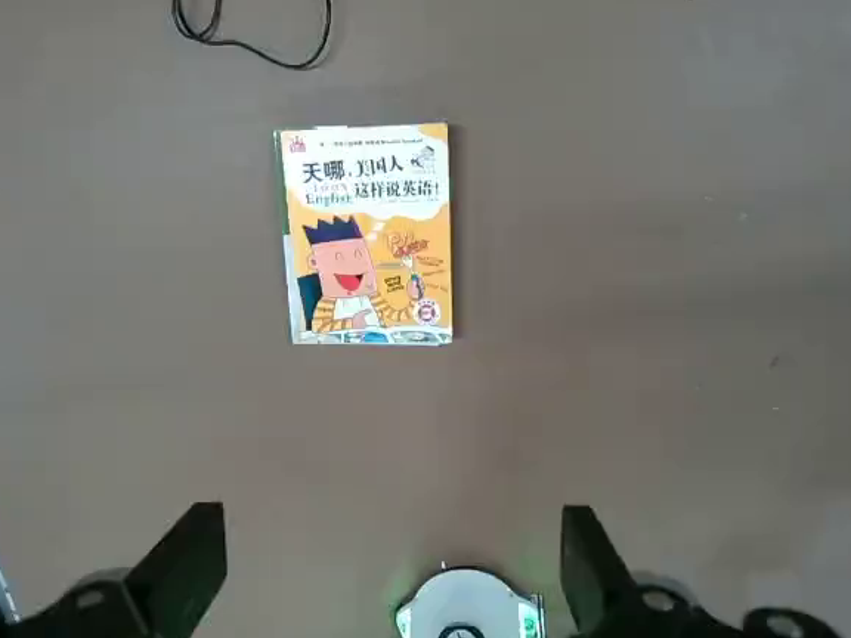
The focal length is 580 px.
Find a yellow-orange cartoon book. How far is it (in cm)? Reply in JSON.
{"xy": [368, 232], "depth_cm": 61.9}
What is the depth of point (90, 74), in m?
0.619
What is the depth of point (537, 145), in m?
0.604
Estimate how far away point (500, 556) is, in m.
0.758
